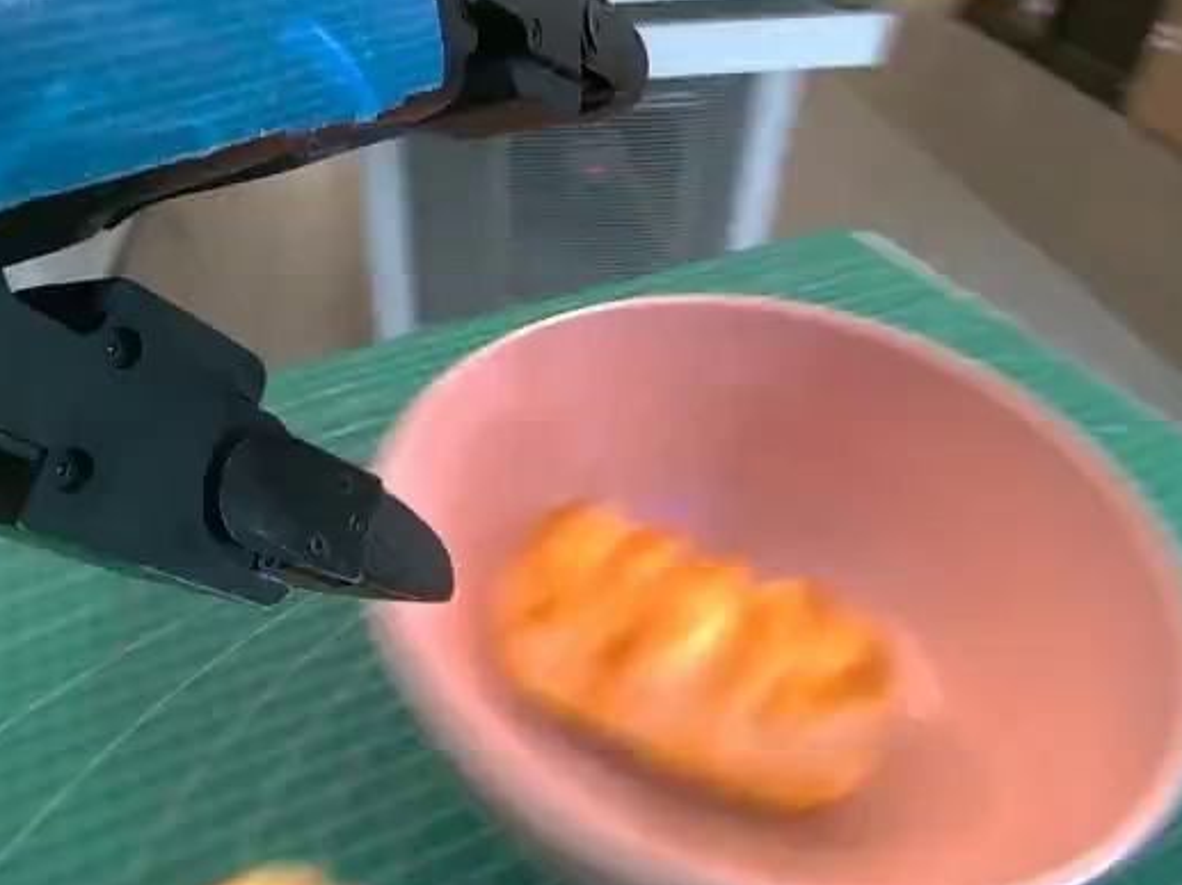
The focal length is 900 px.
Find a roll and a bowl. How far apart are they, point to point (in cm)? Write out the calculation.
Roll: at (698, 652), depth ≈ 23.1 cm
Bowl: at (1018, 556), depth ≈ 24.3 cm
Offset in the image plane ≈ 9.3 cm
Depth offset = 24.3 − 23.1 = 1.2 cm
Distance = √(offset in the image plane² + depth offset²) = √(9.3² + 1.2²) = 9.4 cm
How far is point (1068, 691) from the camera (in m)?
0.210
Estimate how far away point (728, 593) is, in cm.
24.8
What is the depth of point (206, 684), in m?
0.305
